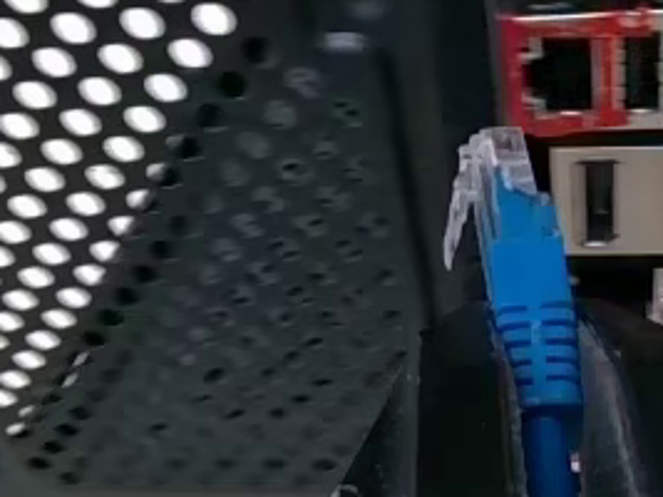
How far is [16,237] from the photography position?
171 millimetres

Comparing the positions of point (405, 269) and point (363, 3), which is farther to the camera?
point (405, 269)

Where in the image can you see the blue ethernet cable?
(532, 359)

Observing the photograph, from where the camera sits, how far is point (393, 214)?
156 mm

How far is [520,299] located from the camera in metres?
0.09

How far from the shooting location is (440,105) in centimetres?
14.1

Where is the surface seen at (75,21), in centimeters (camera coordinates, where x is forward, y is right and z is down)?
(14.1, -3.5, -3.2)

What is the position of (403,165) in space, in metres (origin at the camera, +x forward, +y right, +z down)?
(0.149, 0.011, -0.013)

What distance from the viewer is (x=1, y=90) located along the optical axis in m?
0.15

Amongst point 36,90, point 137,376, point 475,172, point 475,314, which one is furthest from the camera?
point 137,376

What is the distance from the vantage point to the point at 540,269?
3.73 inches

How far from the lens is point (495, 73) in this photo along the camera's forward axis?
0.450 ft

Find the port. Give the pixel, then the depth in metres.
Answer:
(557, 75), 0.137 metres

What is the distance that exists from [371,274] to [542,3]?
55 mm

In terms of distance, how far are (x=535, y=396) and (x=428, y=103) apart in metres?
0.07

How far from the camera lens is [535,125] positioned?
0.14 m

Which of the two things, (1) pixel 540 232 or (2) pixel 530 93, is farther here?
(2) pixel 530 93

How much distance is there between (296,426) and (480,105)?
8.3 centimetres
